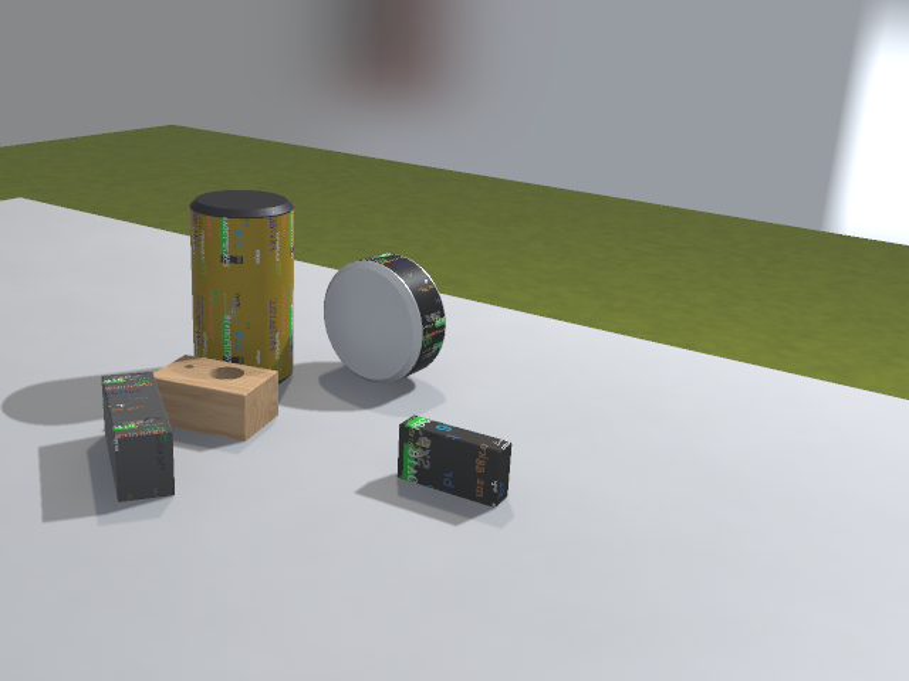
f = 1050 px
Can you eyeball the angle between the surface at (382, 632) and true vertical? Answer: approximately 90°
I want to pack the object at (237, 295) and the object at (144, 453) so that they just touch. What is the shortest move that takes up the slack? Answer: approximately 7 centimeters
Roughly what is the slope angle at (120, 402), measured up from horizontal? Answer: approximately 0°
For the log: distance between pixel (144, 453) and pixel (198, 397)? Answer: approximately 9 centimeters
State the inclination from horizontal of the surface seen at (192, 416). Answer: approximately 90°
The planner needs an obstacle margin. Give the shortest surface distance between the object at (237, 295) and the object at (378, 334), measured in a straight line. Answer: approximately 2 centimeters
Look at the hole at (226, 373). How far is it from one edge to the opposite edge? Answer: approximately 2 centimeters
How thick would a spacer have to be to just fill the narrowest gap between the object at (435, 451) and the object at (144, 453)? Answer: approximately 12 centimeters
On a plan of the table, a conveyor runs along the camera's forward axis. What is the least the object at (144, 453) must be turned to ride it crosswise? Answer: approximately 68°
